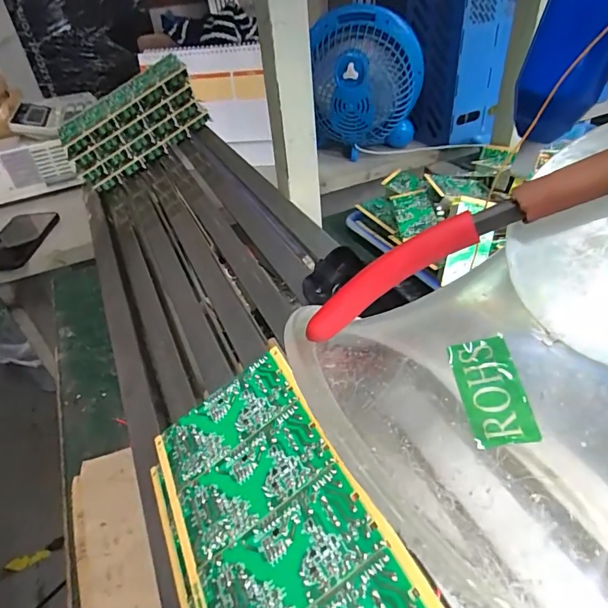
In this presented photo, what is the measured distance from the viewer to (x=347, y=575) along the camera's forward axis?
181mm

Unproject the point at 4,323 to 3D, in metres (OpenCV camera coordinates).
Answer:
(-0.950, 0.062, 1.389)

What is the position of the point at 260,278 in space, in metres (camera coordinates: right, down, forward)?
(-0.041, -0.024, 0.410)

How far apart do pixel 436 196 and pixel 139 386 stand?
1.284 feet

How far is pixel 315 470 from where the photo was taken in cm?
21.5

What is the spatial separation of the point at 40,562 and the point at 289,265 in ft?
3.593

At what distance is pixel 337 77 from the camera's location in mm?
743

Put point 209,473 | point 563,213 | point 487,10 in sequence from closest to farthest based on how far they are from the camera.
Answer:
point 563,213
point 209,473
point 487,10

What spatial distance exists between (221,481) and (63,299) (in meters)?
0.443

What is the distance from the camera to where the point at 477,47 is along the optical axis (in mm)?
800

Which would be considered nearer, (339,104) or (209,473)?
(209,473)

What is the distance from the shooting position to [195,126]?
2.327 ft

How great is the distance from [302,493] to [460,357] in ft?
0.425

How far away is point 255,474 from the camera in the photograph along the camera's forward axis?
0.749 feet

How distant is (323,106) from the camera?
80.9cm

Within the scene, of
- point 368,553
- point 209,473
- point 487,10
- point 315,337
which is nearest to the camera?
point 315,337

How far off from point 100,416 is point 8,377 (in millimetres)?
1784

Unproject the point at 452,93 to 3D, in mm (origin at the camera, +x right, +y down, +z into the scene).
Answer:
(282, -400, 822)

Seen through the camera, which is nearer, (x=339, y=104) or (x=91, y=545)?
(x=91, y=545)

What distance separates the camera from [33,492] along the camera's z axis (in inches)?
66.16

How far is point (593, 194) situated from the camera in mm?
110

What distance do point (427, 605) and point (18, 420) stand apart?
2053 millimetres
